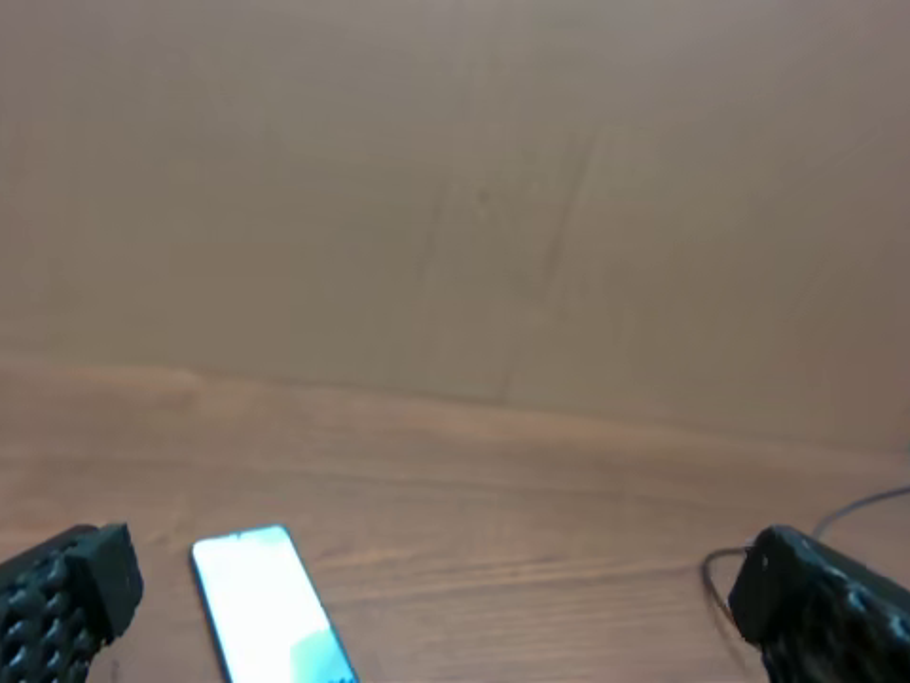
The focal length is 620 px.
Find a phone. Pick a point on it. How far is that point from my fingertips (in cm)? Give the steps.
Where the fingertips would meet: pixel (406, 560), depth ≈ 9.5 cm
Phone: pixel (279, 644), depth ≈ 39.9 cm
Forward = object depth - fingertip depth = 39.9 - 9.5 = 30.4 cm
Right of the fingertips ≈ -8.6 cm
Down from the fingertips ≈ 16.3 cm
Distance = sqrt(forward^2 + right^2 + down^2) = sqrt(30.4^2 + (-8.6)^2 + 16.3^2) = 35.6 cm
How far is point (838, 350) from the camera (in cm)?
83.1
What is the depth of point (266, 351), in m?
0.69
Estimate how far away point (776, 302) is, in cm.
77.9
